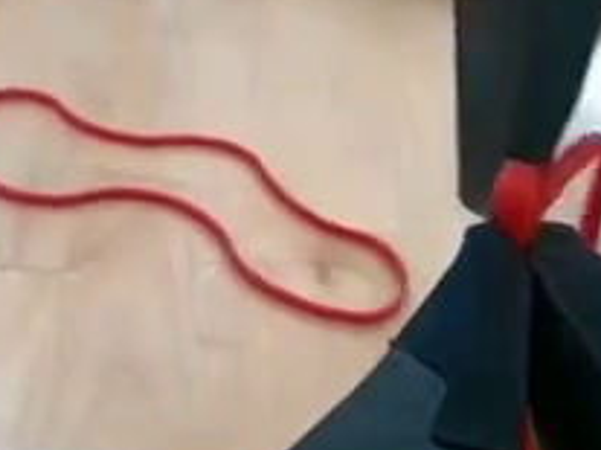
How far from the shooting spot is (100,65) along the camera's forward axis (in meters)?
0.325

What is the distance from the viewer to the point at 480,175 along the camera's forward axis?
0.355ft

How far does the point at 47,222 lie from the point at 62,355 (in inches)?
1.83

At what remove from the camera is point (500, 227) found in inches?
3.97

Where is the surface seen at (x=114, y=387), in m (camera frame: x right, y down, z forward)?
(-0.041, 0.036, 0.228)

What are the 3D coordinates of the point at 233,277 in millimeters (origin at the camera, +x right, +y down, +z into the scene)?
(-17, 13, 262)

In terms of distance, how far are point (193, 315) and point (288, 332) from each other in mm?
25

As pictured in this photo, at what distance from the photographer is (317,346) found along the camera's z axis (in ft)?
0.815

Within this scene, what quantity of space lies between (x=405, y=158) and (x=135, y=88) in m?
0.093

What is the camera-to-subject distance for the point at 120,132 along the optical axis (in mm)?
299

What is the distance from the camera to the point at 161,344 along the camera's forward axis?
240 mm

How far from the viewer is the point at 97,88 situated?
314 mm

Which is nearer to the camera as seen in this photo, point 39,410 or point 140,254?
point 39,410

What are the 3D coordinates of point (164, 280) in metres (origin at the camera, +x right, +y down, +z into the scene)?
(-0.034, 0.014, 0.256)

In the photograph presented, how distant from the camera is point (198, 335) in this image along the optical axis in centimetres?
24.5

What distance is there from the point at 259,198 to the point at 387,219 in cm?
4.0

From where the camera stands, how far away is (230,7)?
14.73 inches

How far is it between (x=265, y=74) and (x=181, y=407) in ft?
0.494

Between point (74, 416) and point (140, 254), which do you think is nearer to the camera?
point (74, 416)
